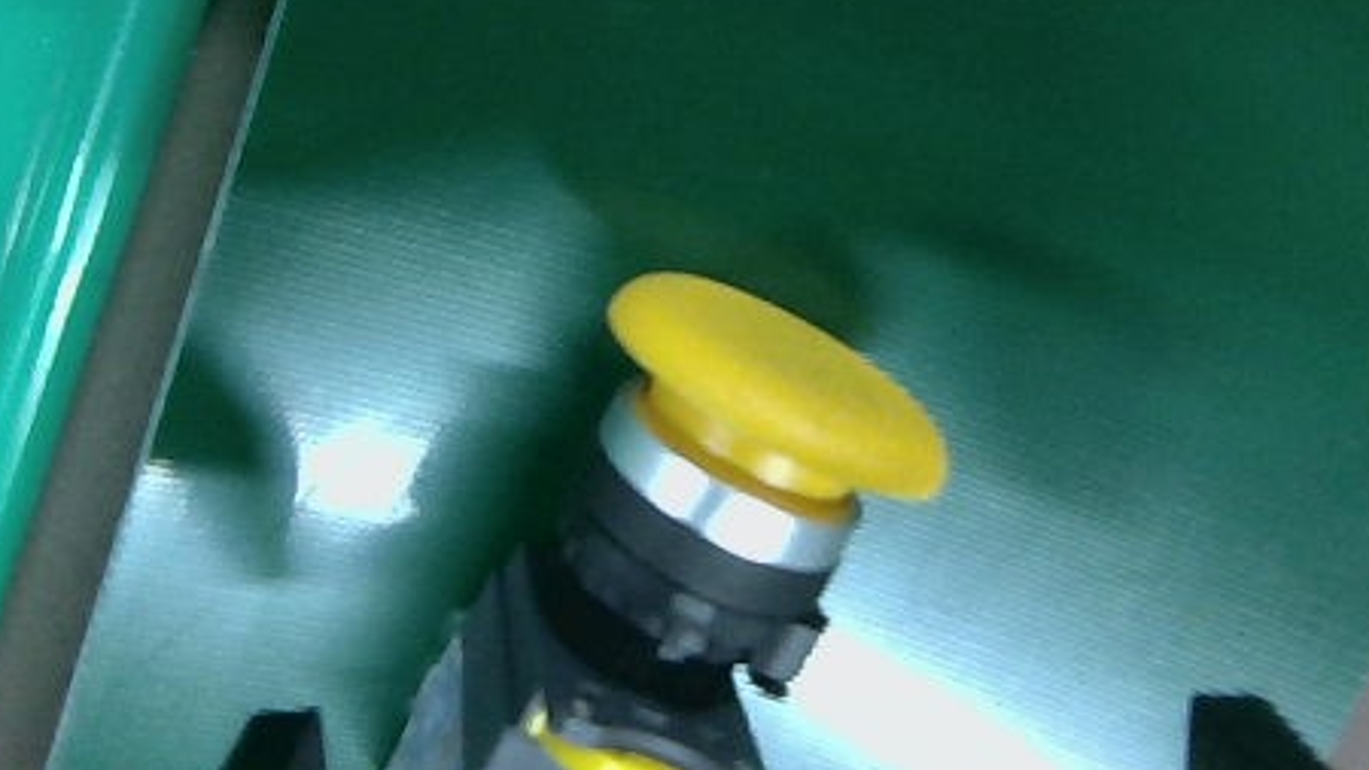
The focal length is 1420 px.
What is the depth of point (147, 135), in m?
0.19
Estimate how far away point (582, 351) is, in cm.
16.2
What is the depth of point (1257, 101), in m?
0.16
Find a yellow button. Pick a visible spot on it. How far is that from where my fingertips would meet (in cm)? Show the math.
Where the fingertips would meet: pixel (746, 735), depth: about 16.0 cm
Yellow button: pixel (752, 385), depth: about 14.1 cm
Ahead = object depth - fingertip depth = 14.1 - 16.0 = -1.9 cm
Right of the fingertips: about -0.1 cm
Down from the fingertips: about -4.2 cm
Straight-line distance = sqrt(ahead^2 + right^2 + down^2) = sqrt((-1.9)^2 + (-0.1)^2 + (-4.2)^2) = 4.6 cm
